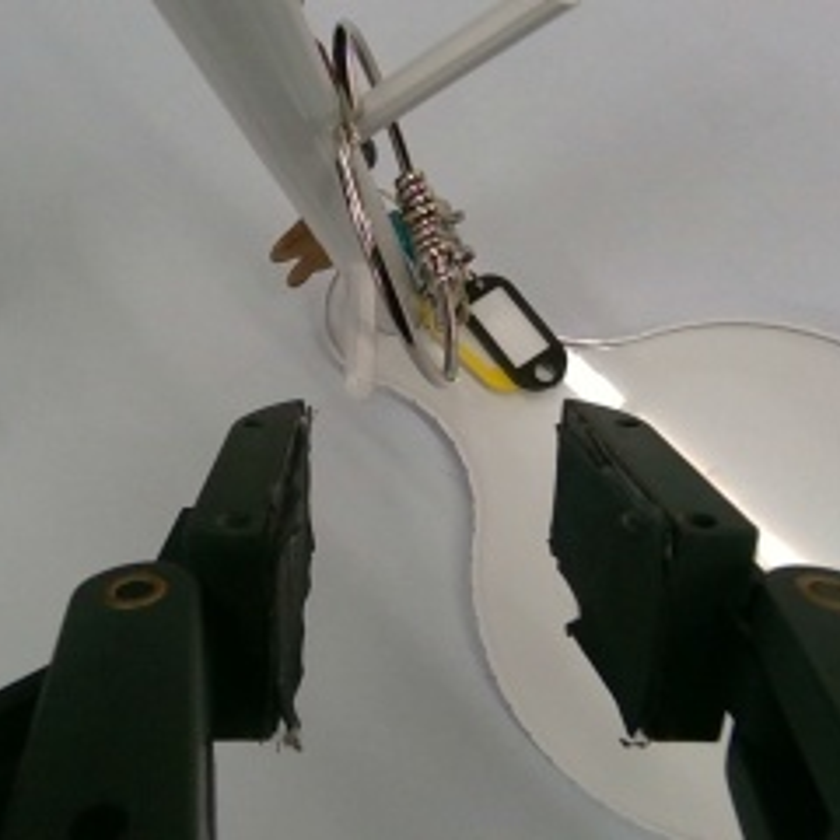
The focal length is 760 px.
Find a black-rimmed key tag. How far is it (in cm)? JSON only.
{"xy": [523, 344], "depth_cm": 26.8}
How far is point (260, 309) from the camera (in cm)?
30.1
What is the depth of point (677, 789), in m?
0.237
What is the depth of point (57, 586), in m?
0.304
